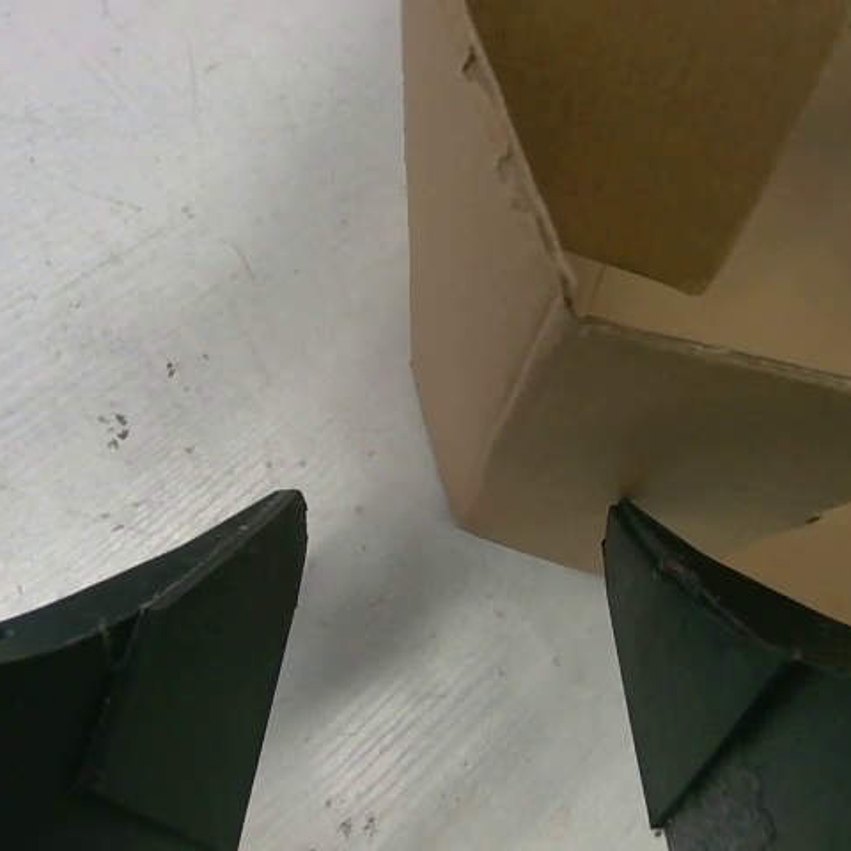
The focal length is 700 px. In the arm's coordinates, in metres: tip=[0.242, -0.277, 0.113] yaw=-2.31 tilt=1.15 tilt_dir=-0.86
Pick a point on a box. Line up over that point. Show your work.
Box: at (791, 344)
Going straight down, the gripper lands at: (387, 548)
Offset right in the image ≈ 0.168 m
Offset up in the image ≈ 0.091 m
Image right, in the arm's axes = (cos(yaw), sin(yaw)) = (cos(-2.31), sin(-2.31)) = (-0.674, -0.739)
Image up, in the arm's axes = (-sin(yaw), cos(yaw)) = (0.739, -0.674)
Move = offset right * image right + offset up * image up = 0.168 * (-0.674, -0.739) + 0.091 * (0.739, -0.674) = (-0.046, -0.185) m
Goal = tip + move = (0.242, -0.277) + (-0.046, -0.185) = (0.196, -0.462) m
Distance to move = sqrt((-0.046)^2 + (-0.185)^2) = 0.191 m
Lined up already (within 0.02 m)? 0.191 >= 0.02, so no
